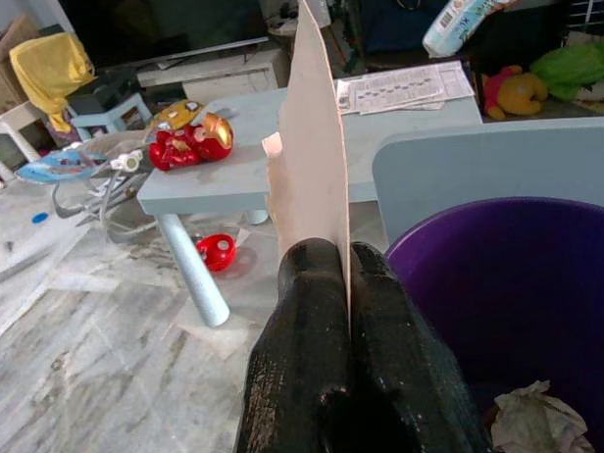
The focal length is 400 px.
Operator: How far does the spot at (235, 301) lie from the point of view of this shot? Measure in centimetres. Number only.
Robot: 118
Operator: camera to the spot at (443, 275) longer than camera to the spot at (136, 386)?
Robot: no
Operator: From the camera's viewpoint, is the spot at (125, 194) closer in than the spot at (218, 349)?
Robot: no
